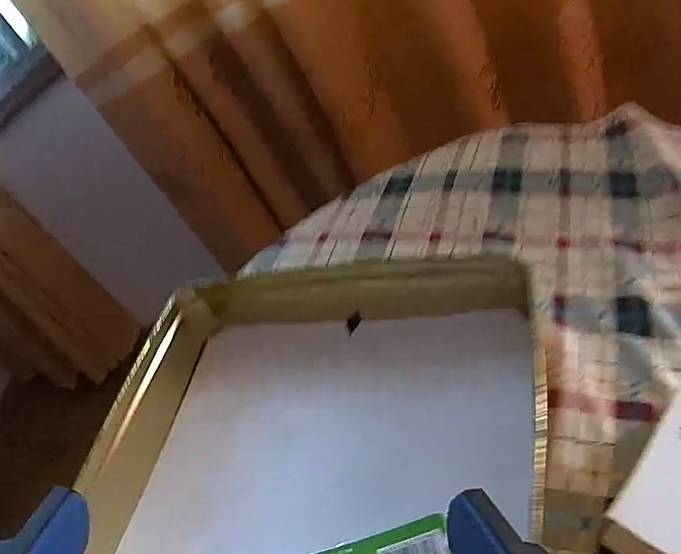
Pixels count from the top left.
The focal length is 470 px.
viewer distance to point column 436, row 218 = 303 millimeters.
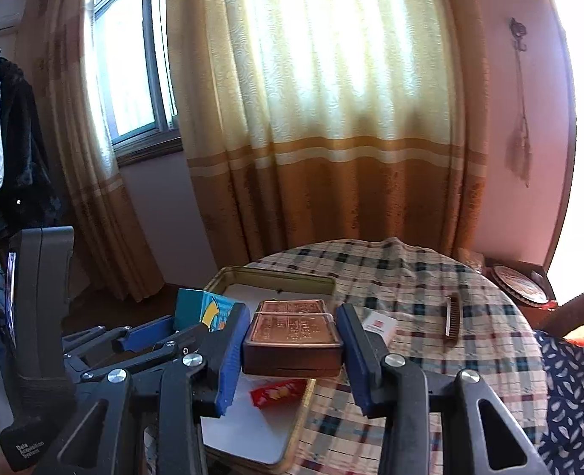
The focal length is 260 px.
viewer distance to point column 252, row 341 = 96 millimeters.
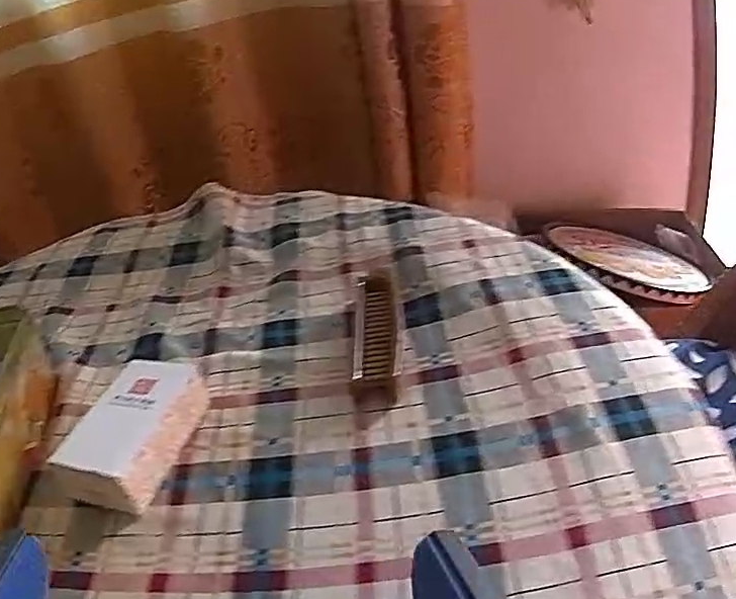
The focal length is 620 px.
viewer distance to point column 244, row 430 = 285 millimeters.
